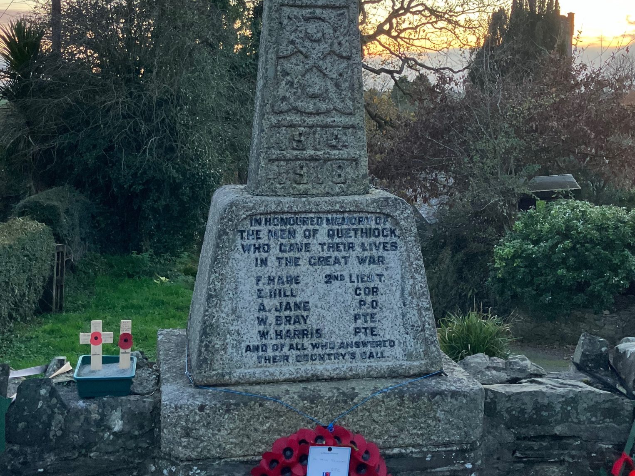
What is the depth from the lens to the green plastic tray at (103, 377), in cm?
344.1
